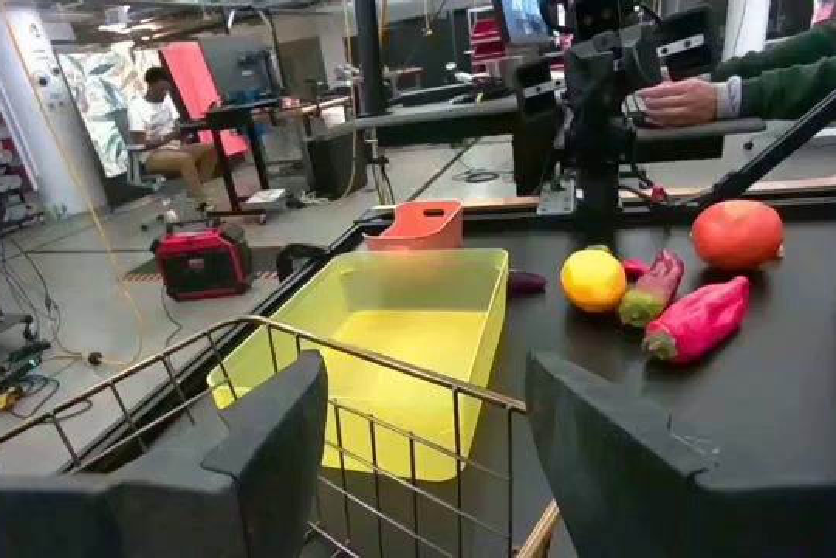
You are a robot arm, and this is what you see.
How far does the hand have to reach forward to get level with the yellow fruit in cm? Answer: 34.0
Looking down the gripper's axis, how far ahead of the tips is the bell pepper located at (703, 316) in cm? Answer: 26.7
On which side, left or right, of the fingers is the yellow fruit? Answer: right
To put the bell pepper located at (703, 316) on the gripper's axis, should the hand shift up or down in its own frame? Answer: down
